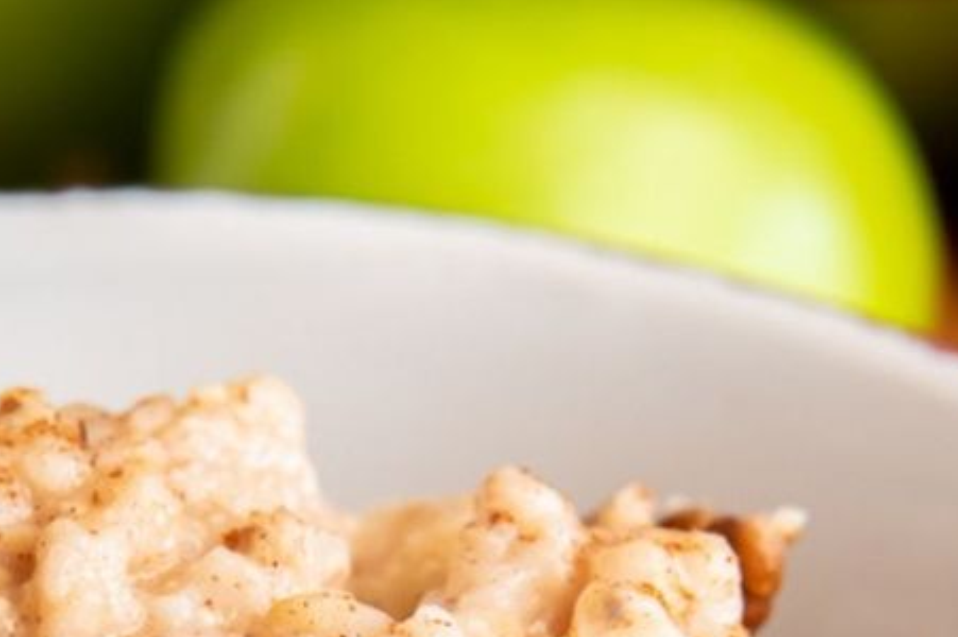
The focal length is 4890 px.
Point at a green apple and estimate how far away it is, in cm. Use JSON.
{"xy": [555, 98], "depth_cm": 44.6}
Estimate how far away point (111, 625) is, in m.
0.319
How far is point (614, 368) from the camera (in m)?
0.385
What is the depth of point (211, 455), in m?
0.335
